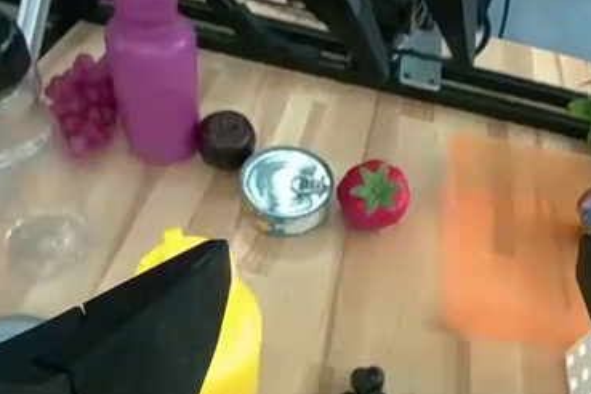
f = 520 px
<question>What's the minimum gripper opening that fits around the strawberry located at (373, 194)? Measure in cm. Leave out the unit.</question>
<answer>6.3</answer>
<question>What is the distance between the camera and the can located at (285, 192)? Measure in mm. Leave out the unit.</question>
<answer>471</answer>
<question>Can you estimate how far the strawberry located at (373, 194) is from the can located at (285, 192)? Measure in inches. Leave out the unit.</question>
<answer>3.2</answer>
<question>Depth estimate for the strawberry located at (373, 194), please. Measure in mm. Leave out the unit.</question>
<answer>458</answer>
